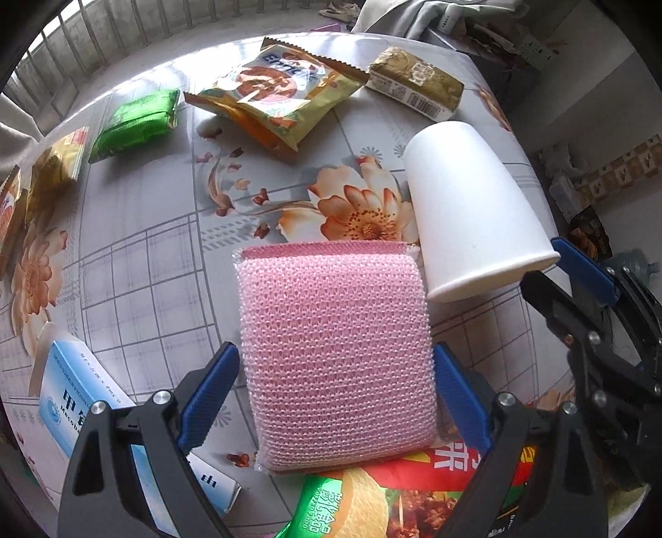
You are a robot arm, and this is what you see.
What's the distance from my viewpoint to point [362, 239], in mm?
138 millimeters, roughly.
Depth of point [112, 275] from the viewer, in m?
It's about 0.112 meters away.
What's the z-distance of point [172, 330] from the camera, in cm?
11.4 centimeters from the camera.
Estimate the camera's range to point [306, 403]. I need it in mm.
91 millimeters.
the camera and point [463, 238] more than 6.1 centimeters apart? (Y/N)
Y
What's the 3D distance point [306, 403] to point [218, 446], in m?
Best guess: 0.069 meters.
